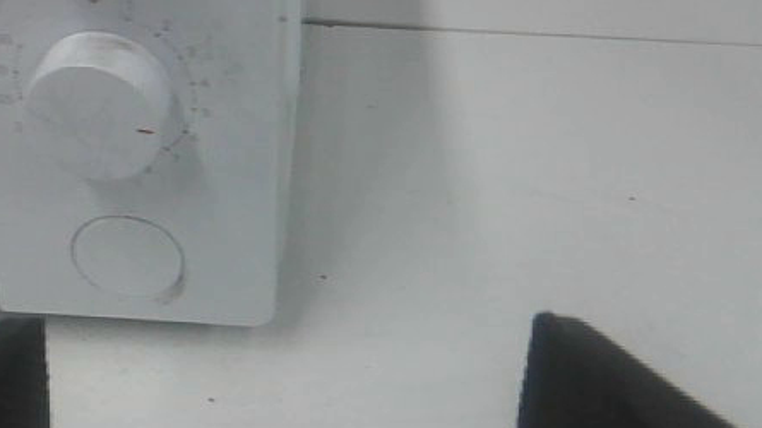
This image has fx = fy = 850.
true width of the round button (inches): 1.4
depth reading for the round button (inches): 10.7
